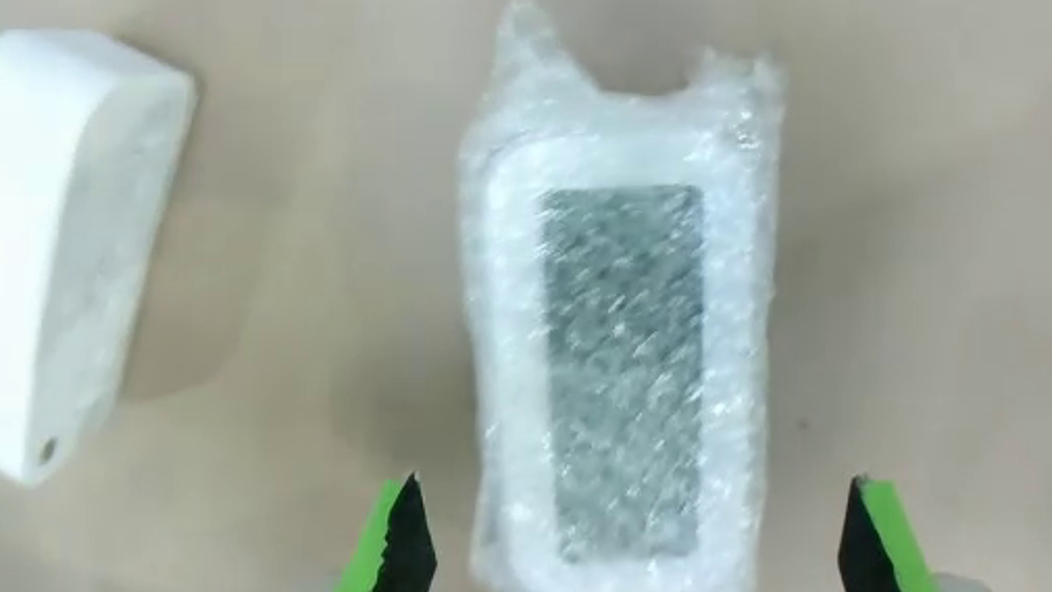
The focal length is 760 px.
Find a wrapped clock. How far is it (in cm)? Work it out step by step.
Location: (617, 411)
Edge pixels: (470, 320), (763, 333)
Size in the image = √((763 − 470)² + (333 − 320)²) = 293 px
Physical size ≈ 7.9 cm
Distance = focal length × physical size ÷ size in the image = 760 × 7.9 ÷ 293 = 20.5 cm
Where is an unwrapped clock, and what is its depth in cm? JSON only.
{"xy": [40, 253], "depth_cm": 16.3}
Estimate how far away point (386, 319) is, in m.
0.243
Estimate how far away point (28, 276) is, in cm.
16.4
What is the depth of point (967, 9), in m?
0.222
